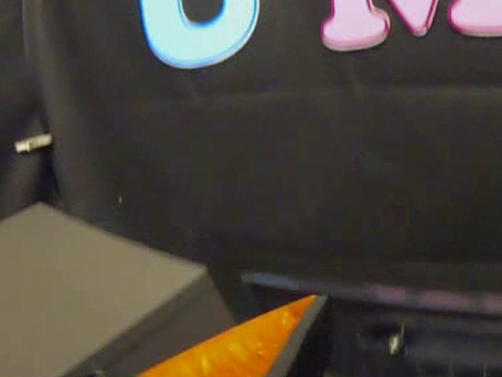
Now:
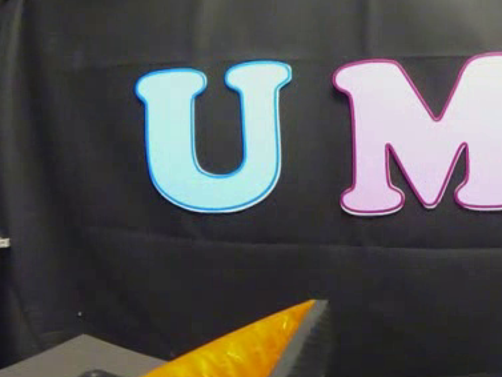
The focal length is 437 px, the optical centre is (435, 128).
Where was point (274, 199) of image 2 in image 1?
[256, 40]
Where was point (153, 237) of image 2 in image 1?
[158, 104]
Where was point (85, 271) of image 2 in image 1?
[114, 152]
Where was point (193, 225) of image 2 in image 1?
[189, 84]
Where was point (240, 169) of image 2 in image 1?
[221, 14]
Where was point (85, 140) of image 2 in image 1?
[99, 25]
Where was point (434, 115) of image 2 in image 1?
out of view
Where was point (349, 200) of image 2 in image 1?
[330, 32]
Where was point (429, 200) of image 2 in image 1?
[418, 24]
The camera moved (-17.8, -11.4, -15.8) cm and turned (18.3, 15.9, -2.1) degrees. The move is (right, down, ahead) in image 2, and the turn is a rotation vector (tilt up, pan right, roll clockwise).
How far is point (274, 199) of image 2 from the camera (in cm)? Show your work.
Same point in image 1: (256, 40)
Lens distortion: too large to triangulate
Estimated depth ≈ 74.2 cm
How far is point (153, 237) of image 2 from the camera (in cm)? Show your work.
Same point in image 1: (158, 104)
Lens distortion: too large to triangulate
Estimated depth ≈ 72.2 cm
